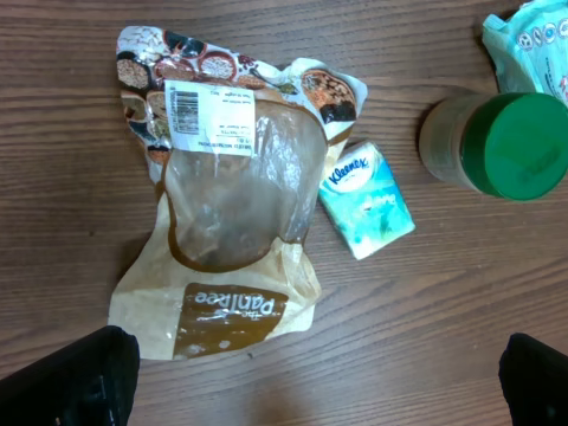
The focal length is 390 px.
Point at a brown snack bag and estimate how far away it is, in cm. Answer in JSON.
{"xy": [241, 123], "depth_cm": 22.1}
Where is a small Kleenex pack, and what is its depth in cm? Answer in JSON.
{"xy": [360, 195], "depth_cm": 27.5}
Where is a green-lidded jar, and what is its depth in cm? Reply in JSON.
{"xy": [497, 140], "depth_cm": 22.7}
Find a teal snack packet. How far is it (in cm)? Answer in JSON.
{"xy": [529, 42], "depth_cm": 27.8}
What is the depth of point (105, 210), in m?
0.27
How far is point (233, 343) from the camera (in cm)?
28.0
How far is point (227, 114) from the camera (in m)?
0.22
